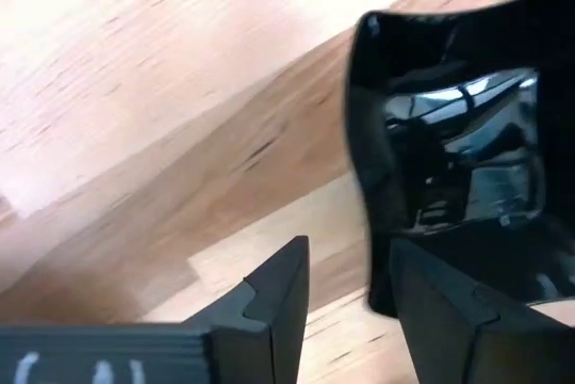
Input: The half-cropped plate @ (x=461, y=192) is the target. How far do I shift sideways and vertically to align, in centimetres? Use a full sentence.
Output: Relative to where the gripper currently aims, the half-cropped plate @ (x=461, y=192) lies 4.2 cm right and 1.2 cm up.
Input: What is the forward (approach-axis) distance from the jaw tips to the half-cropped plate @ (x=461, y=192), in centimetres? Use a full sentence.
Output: Along the gripper's pointing direction, the half-cropped plate @ (x=461, y=192) lies ahead of the fingertips by 2.6 cm.
